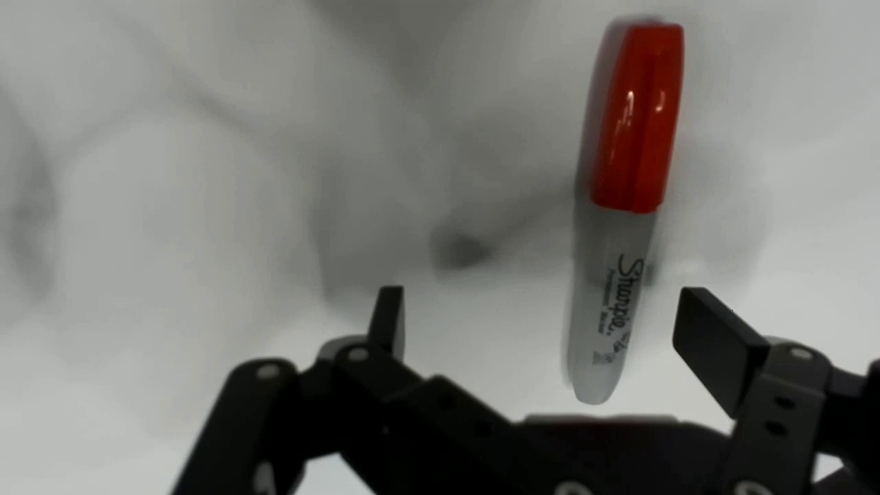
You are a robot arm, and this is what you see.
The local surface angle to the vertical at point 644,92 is 67 deg.
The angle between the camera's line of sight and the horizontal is 60 deg.
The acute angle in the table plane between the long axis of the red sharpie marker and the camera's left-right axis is 89 deg.
